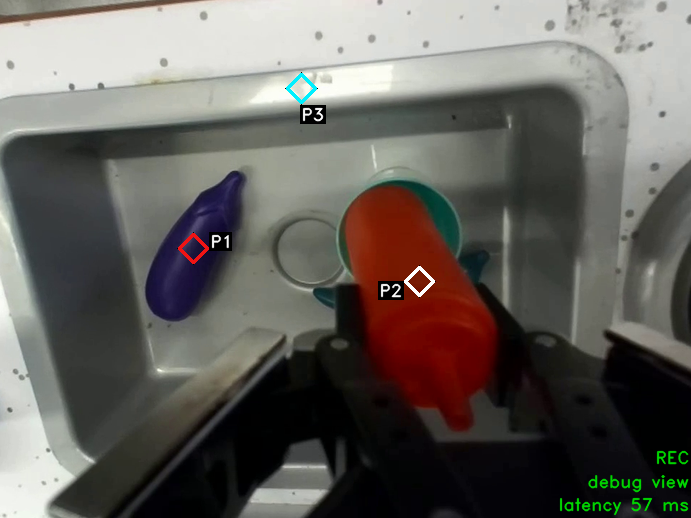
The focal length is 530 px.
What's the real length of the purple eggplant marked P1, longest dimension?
88 mm

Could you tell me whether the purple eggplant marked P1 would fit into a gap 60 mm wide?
yes

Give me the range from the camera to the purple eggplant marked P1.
276 mm

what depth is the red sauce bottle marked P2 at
144 mm

